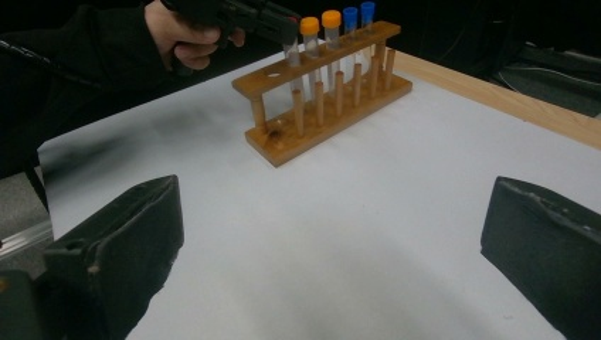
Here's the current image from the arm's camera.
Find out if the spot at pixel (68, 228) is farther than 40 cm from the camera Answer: Nope
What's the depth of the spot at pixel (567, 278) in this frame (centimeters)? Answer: It's about 6.3 cm away.
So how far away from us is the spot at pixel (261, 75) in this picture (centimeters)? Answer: Looks like 33.3 cm.
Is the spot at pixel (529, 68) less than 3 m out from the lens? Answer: Yep
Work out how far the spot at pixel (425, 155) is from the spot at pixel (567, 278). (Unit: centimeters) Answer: They're about 29.9 cm apart.
